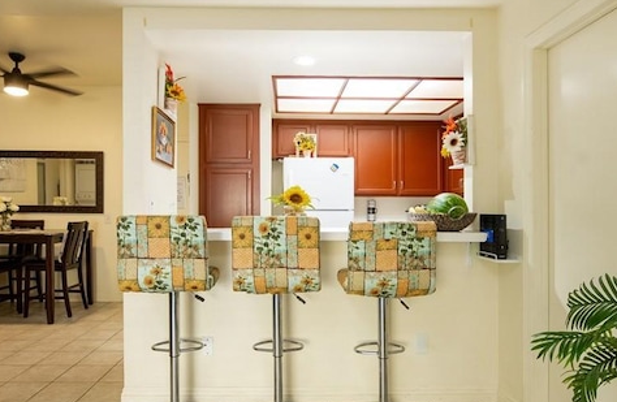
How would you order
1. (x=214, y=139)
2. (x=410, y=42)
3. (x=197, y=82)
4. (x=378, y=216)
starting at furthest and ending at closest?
1. (x=378, y=216)
2. (x=214, y=139)
3. (x=197, y=82)
4. (x=410, y=42)

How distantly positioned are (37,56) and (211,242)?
2.84 metres

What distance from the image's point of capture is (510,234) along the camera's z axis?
7.19ft

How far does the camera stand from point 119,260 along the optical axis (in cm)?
184

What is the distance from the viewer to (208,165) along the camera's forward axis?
4.08 metres

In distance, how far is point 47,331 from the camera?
3.54 meters

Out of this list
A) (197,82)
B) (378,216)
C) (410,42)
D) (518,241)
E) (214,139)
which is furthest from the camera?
(378,216)

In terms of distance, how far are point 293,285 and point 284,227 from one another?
0.27 metres

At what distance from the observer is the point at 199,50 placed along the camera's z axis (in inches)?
104

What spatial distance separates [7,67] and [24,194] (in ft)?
4.73

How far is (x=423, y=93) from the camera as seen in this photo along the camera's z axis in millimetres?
3781

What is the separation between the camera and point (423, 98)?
3975 millimetres

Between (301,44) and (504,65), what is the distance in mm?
1146

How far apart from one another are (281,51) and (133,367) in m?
2.09

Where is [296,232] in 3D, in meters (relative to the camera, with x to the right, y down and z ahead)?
(-0.06, 0.14, 1.86)

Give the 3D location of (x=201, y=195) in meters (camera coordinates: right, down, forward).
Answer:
(-1.07, -0.05, 4.08)

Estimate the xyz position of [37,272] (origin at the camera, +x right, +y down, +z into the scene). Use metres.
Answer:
(-2.88, 0.76, 4.25)

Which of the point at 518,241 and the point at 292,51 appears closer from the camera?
the point at 518,241

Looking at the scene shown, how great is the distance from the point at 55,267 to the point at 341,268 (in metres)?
3.13

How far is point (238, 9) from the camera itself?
7.64 feet

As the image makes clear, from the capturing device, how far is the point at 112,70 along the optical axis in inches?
164

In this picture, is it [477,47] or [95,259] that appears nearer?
[477,47]

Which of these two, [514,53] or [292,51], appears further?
[292,51]
